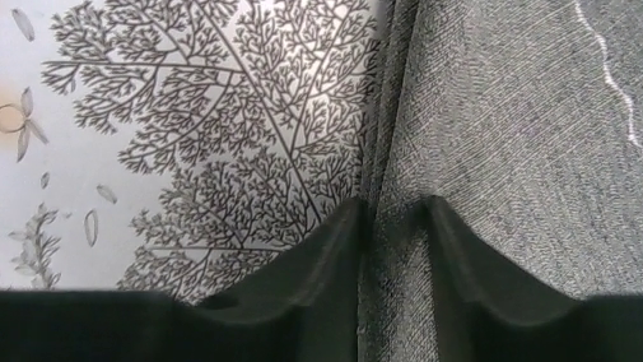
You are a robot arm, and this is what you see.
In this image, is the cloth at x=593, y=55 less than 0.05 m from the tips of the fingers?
No.
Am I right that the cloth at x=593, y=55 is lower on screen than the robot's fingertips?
No.
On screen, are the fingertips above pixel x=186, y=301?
Yes.
